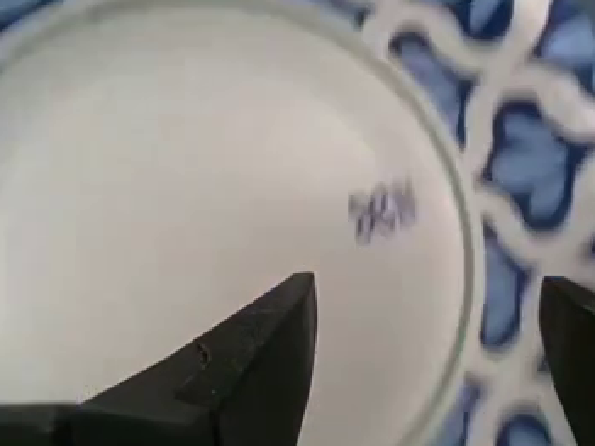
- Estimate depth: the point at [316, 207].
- 13.7 centimetres
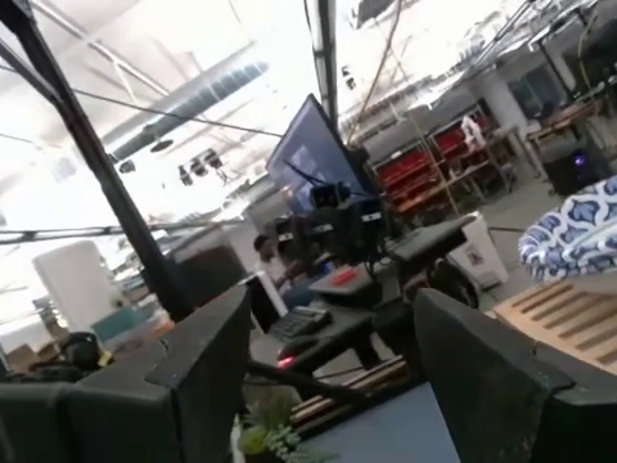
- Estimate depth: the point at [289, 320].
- 149.3 centimetres
